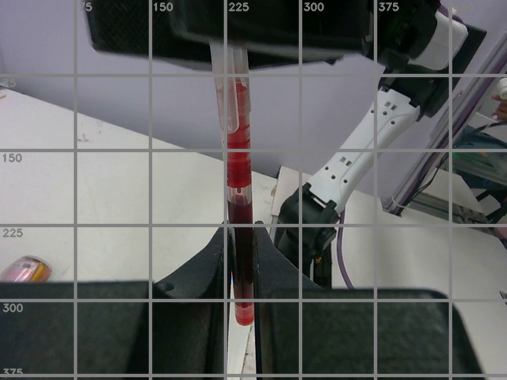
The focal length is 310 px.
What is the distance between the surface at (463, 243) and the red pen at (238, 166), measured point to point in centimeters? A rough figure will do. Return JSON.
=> {"answer_cm": 84}
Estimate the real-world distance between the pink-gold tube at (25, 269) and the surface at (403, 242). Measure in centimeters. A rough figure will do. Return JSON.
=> {"answer_cm": 68}
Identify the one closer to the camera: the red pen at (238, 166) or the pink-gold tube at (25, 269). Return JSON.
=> {"answer": "red pen"}
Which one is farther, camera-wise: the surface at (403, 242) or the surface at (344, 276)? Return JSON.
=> {"answer": "surface at (403, 242)"}
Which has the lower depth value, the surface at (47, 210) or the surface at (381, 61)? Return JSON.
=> {"answer": "surface at (381, 61)"}
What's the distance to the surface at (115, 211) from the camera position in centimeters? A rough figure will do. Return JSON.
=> {"answer_cm": 54}
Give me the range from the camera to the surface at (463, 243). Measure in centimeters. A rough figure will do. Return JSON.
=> {"answer_cm": 76}
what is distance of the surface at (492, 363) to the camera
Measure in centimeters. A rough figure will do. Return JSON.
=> {"answer_cm": 51}
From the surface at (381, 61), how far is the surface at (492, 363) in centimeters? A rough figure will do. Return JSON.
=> {"answer_cm": 55}
